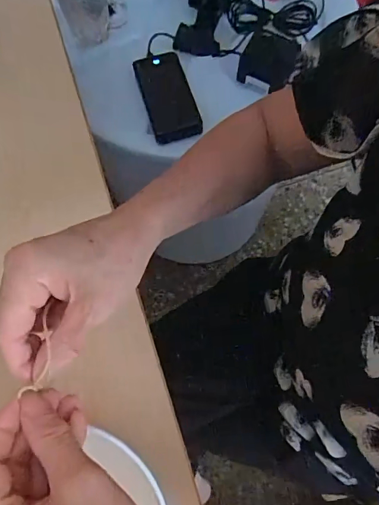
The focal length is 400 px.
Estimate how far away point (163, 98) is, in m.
0.608
